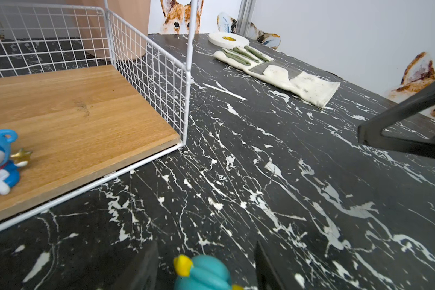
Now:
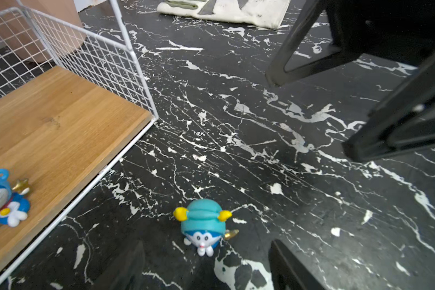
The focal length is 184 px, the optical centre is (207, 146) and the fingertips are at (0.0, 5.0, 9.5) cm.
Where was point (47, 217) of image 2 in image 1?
[28, 203]
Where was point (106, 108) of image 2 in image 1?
[139, 116]
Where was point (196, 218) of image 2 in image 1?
[200, 280]
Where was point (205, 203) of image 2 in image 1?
[215, 263]
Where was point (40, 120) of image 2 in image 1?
[74, 103]
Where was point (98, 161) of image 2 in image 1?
[109, 163]
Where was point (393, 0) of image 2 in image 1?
out of view
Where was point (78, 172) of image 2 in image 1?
[84, 166]
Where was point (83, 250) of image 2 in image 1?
[45, 260]
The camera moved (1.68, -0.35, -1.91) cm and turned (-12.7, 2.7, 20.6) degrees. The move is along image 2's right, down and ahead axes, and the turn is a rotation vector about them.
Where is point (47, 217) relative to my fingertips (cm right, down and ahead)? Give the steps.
In image 1: (28, 203)
Lens distortion: small
With the camera's turn undone = (28, 203) rotated by (12.7, -2.7, -20.6) degrees = (49, 221)
Disparity in y = 221 - 217 = 4 px, too small to triangulate
Depth by eye: about 14.8 cm
Right of the camera: about -12.9 cm
Down from the camera: about 5.4 cm
From the fingertips = (right, down, depth) - fingertips = (-12.9, 5.4, 14.8) - (0.0, 5.0, 9.5) = (-12.9, 0.4, 5.3) cm
Between the fingers? no
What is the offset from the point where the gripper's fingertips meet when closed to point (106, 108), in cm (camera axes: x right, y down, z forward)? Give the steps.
In image 1: (139, 116)
Lens distortion: small
With the camera's turn undone = (139, 116) rotated by (12.7, -2.7, -20.6) degrees = (111, 102)
Disparity in y = 102 - 108 = -6 px, too small to triangulate
Depth by eye: about 21.2 cm
Right of the camera: about -11.6 cm
Down from the camera: about -4.1 cm
From the fingertips = (right, down, depth) - fingertips = (-11.6, -4.1, 21.2) - (0.0, 5.0, 9.5) = (-11.6, -9.1, 11.7) cm
Between the fingers? no
